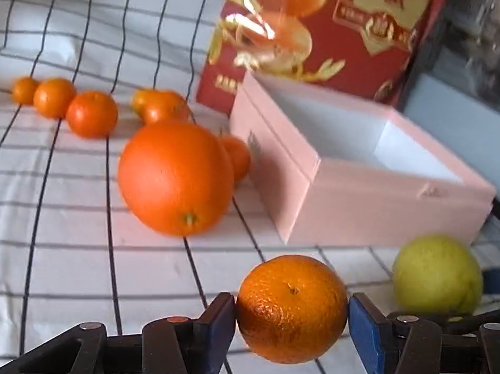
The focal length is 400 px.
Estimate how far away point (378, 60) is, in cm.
44.8
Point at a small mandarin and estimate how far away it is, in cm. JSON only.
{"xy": [292, 309], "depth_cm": 12.7}
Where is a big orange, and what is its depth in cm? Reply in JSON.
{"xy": [177, 179], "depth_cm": 20.7}
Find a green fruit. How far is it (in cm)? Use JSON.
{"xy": [437, 275], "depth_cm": 22.2}
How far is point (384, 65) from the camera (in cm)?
45.2
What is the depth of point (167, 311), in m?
0.19
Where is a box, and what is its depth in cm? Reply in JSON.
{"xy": [373, 185], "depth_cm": 27.1}
